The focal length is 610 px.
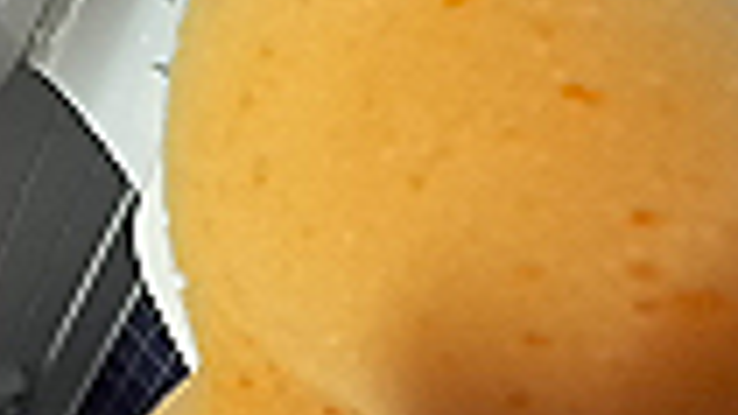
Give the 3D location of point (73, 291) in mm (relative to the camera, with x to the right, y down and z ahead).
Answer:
(-420, 120, 863)

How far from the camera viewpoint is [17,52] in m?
0.33

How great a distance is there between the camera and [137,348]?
3.259ft

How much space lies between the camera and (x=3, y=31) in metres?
0.32

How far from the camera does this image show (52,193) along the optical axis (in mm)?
699

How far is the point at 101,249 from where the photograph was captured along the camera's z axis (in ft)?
2.77

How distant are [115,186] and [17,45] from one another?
476mm

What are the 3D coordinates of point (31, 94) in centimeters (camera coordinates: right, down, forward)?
(-33.4, -11.1, 58.6)

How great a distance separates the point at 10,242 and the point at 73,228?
8.2 centimetres

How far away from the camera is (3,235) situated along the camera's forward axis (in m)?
0.69

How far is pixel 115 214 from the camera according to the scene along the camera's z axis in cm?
81.9

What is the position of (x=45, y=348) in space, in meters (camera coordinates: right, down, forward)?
(-0.479, 0.208, 0.902)

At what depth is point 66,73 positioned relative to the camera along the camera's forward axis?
1.101 ft

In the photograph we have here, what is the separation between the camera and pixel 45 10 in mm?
325
